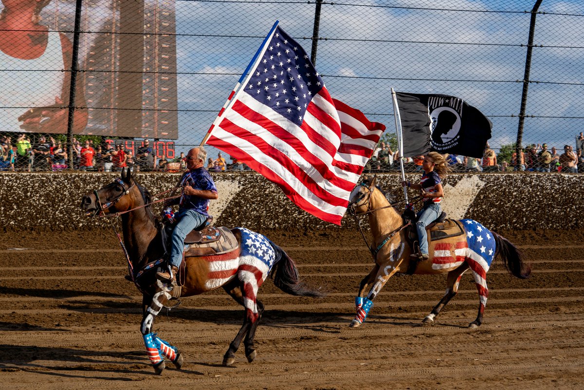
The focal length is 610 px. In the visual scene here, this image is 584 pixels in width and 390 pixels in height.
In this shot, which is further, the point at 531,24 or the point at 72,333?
the point at 531,24

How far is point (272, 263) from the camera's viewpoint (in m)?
8.03

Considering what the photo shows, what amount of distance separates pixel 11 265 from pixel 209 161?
14.4 ft

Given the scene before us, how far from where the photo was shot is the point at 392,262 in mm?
9328

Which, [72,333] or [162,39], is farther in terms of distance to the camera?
[162,39]

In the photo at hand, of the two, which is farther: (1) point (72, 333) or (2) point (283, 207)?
(2) point (283, 207)

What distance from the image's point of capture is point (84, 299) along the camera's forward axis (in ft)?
34.0

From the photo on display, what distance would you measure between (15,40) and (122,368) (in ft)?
33.3

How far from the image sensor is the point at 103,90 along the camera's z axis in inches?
572

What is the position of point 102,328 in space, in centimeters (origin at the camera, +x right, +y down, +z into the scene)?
(-274, 192, 879)

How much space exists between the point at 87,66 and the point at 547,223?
12.4m

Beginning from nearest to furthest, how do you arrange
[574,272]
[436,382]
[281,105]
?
[436,382], [281,105], [574,272]

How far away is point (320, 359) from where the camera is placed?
7477 mm

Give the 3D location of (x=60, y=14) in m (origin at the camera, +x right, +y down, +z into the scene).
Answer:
(-5.65, -4.39, 14.81)

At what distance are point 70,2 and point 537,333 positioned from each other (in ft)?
41.2

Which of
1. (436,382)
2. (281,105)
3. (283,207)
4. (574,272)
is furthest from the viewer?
(283,207)

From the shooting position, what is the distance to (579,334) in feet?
28.7

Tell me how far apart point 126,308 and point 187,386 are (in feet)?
12.5

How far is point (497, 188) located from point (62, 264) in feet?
35.3

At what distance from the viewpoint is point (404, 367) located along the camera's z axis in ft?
23.5

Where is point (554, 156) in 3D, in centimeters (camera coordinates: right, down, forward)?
(705, -104, 1636)

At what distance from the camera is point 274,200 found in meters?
15.1

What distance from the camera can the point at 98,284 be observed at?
1121 centimetres
